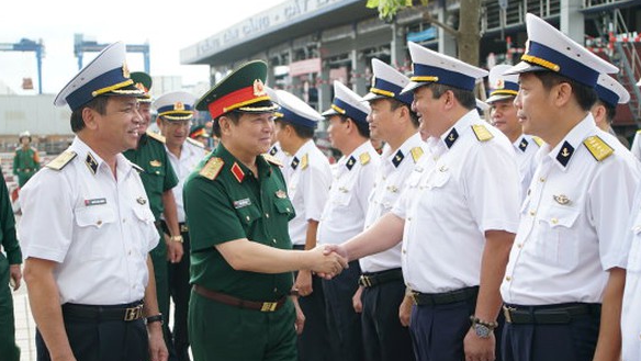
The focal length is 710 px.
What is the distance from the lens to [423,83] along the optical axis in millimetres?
3737

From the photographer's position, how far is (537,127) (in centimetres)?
305

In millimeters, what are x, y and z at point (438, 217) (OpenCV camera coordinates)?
(578, 183, 3475)

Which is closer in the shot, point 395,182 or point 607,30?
point 395,182

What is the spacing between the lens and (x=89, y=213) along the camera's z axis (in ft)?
10.0

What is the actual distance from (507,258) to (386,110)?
1612 mm

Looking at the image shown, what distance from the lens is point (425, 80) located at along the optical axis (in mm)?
3725

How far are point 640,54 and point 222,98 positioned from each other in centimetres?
1360

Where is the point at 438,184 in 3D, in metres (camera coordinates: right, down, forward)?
(0.58, 0.02, 3.50)

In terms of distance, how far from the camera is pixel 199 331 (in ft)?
10.8

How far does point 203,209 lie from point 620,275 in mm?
1762

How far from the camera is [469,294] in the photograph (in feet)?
11.3

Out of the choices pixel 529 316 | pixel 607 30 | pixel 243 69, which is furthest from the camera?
pixel 607 30

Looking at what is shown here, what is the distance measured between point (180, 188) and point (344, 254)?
2925mm

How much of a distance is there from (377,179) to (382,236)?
739mm

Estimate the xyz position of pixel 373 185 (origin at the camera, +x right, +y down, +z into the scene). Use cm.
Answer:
(37, 4, 490)

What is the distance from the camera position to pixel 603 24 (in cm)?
1721

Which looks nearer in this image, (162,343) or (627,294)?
(627,294)

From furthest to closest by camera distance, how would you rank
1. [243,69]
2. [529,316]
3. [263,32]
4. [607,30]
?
[263,32]
[607,30]
[243,69]
[529,316]

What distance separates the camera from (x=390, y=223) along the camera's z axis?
397 centimetres

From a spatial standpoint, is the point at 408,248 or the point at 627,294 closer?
the point at 627,294

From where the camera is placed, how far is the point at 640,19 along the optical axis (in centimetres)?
1798

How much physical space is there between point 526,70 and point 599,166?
52 centimetres
